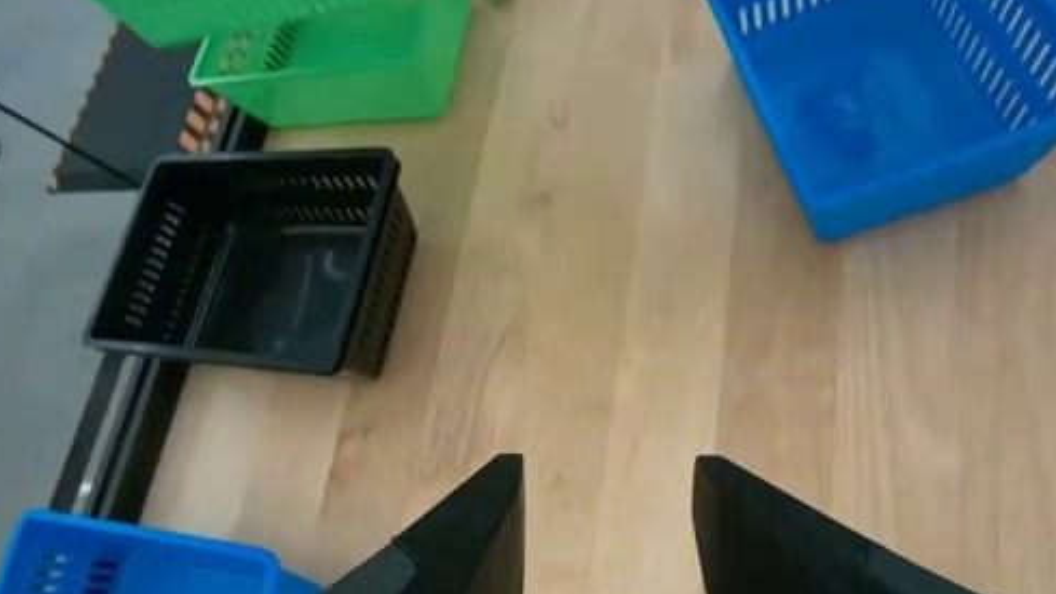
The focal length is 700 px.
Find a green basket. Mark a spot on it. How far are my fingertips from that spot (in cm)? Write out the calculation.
Where the fingertips would meet: at (610, 496), depth ≈ 11.0 cm
Green basket: at (307, 78), depth ≈ 37.8 cm
Ahead = object depth − fingertip depth = 37.8 − 11.0 = 26.8 cm
Right of the fingertips ≈ -13.9 cm
Down from the fingertips ≈ -17.9 cm
Distance = √(ahead² + right² + down²) = √(26.8² + (-13.9)² + (-17.9)²) = 35.1 cm
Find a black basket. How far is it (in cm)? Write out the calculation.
Position in the image: (268, 247)
Edges: (127, 239), (408, 267)
Size in pixels = √((408 − 127)² + (267 − 239)²) = 282 px
Real size ≈ 15.0 cm
Distance from the camera = focal length × real size / size in pixels = 700 × 15.0 / 282 = 37.2 cm
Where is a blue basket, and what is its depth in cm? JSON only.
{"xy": [921, 78], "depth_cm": 32.4}
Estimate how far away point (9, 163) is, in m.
1.97
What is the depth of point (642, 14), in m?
0.39
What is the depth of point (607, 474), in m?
0.31
